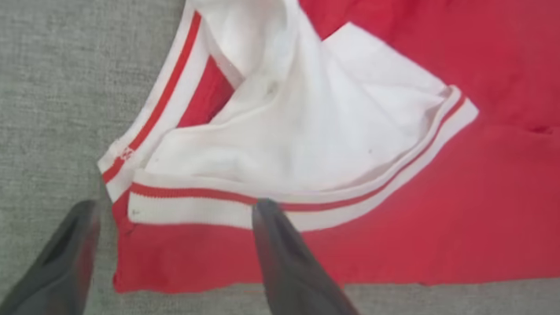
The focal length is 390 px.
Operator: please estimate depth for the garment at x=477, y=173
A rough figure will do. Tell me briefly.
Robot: 22 cm or so.
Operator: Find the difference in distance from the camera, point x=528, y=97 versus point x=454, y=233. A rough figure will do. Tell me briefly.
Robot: Something like 4 cm.
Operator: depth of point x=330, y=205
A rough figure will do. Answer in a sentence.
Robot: I'd say 15 cm.
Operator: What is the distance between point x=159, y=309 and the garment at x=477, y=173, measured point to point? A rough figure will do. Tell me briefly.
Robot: About 18 cm apart.
